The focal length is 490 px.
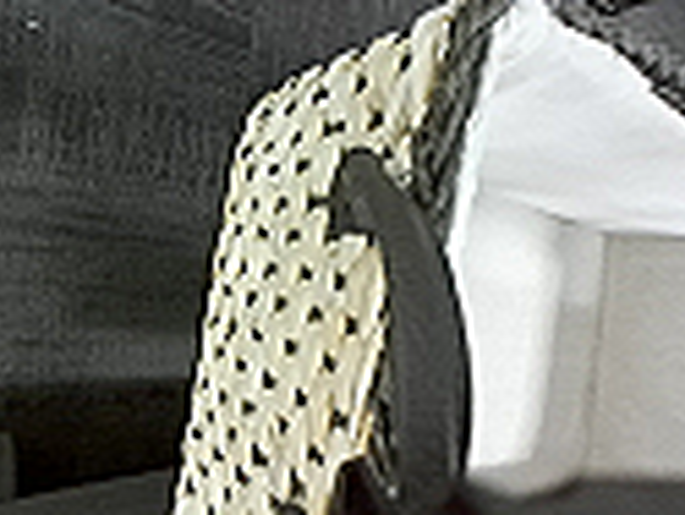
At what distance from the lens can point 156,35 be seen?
549 mm

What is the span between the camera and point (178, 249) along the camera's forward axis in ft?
1.94

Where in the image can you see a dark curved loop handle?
[413, 331]

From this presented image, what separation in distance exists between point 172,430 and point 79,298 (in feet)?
0.68

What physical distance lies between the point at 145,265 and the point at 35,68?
23.6 cm

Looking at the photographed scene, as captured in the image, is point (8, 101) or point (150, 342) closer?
point (8, 101)

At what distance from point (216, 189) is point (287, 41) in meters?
0.23

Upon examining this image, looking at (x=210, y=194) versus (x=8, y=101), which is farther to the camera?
(x=210, y=194)

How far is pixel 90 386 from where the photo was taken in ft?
1.74

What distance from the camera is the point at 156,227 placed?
57.2 centimetres

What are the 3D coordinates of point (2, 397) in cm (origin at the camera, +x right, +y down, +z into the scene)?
(-35.5, 14.6, 47.3)

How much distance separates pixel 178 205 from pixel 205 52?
191mm

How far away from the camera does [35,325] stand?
490mm

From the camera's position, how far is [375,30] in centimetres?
76.8

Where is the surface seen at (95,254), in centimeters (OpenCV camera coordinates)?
(-27.8, -0.3, 52.8)

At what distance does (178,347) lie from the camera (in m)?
0.60

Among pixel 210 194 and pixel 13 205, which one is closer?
pixel 13 205

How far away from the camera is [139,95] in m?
0.54
